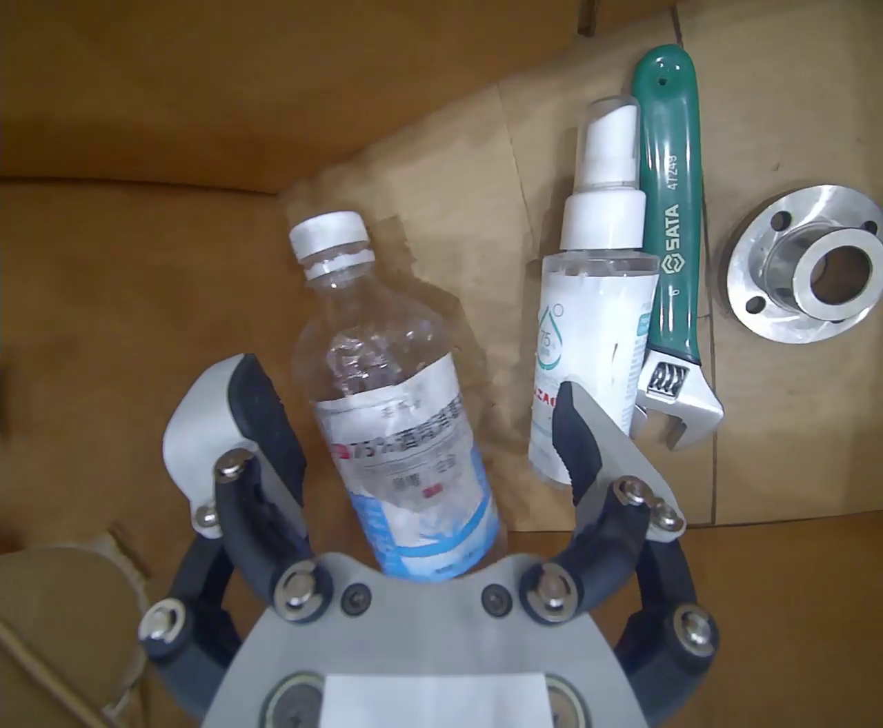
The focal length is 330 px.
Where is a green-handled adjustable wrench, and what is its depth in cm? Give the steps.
Location: (672, 385)
Opposite edges: (677, 46), (678, 449)
Apparent size = sqrt((678 - 677)**2 + (449 - 46)**2) = 403 px
Real size ~ 15.5 cm
Depth = focal length * real size / apparent size = 330 * 15.5 / 403 = 12.7 cm
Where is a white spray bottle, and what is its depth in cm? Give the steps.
Location: (599, 287)
Opposite edges: (542, 287), (653, 296)
Apparent size = sqrt((653 - 542)**2 + (296 - 287)**2) = 111 px
Real size ~ 3.7 cm
Depth = focal length * real size / apparent size = 330 * 3.7 / 111 = 11.0 cm
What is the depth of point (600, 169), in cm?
10.6
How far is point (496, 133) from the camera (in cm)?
13.1
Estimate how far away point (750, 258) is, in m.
0.111
